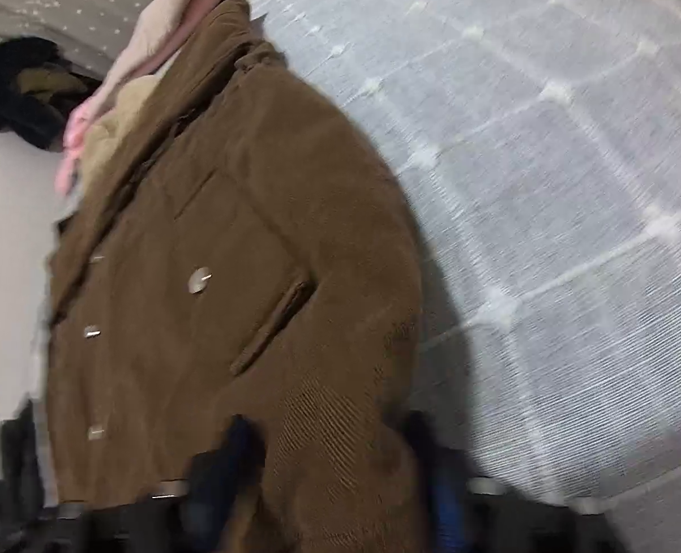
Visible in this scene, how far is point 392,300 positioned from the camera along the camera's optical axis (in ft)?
0.332

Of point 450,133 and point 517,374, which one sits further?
point 450,133

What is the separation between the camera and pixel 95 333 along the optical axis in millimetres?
294

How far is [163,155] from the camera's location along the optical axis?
1.017 feet

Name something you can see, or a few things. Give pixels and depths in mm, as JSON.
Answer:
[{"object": "coat", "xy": [227, 284], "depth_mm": 168}]

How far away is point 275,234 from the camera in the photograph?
156 mm

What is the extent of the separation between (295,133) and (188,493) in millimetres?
157

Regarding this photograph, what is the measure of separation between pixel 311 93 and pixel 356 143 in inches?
2.46

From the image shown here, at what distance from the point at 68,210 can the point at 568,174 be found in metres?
1.187

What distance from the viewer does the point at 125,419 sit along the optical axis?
21.0 centimetres

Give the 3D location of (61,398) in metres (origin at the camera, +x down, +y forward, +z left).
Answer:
(0.152, 0.342, 0.383)

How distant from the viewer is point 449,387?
0.359 feet

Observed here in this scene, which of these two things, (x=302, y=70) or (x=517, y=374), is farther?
(x=302, y=70)

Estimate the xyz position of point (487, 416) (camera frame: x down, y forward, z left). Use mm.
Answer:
(44, 99, -48)

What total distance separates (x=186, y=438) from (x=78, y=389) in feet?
0.864

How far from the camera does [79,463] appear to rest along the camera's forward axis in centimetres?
26.1

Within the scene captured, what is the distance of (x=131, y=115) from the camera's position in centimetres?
43.8

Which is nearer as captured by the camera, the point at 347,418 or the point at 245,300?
the point at 347,418
